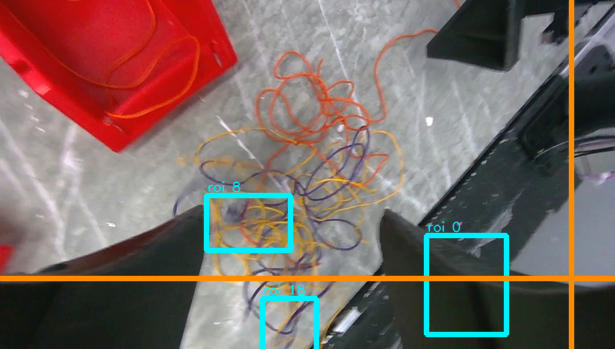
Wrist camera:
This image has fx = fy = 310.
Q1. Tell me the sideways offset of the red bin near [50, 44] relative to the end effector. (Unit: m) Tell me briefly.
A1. Probably 0.196 meters to the left.

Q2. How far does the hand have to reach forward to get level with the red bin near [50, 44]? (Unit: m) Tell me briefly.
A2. Close to 0.151 meters.

